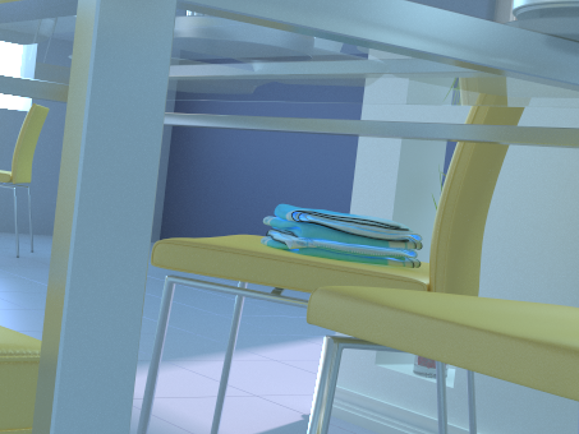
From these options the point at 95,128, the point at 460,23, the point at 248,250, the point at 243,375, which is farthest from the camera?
the point at 243,375

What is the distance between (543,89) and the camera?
0.95 metres

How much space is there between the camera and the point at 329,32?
55 cm

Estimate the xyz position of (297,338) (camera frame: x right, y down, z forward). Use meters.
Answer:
(0.02, 0.38, 3.50)

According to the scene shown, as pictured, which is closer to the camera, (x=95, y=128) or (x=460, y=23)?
(x=95, y=128)

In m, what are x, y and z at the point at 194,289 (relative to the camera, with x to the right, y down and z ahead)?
(-0.39, 0.29, 4.60)

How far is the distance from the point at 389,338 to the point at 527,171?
3.55ft

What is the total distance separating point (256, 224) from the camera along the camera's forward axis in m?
6.33

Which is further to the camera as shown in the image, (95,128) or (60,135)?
(60,135)

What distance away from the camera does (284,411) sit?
2375 millimetres

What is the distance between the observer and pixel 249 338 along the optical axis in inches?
133

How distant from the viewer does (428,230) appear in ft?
7.82

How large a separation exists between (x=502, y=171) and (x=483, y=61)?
1.51 m

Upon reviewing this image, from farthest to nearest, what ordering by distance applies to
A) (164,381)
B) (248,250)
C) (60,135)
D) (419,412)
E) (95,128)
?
1. (60,135)
2. (164,381)
3. (419,412)
4. (248,250)
5. (95,128)

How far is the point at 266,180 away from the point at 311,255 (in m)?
4.68

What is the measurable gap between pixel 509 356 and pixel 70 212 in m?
0.61

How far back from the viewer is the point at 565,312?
1.22 meters

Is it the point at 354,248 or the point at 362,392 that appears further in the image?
the point at 362,392

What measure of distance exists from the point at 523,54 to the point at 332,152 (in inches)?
206

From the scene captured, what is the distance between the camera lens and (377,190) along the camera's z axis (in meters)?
2.35

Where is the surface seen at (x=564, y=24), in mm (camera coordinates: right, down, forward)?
(144, -101, 609)

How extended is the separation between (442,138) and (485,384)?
1063 mm

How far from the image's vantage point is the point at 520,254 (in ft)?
6.74
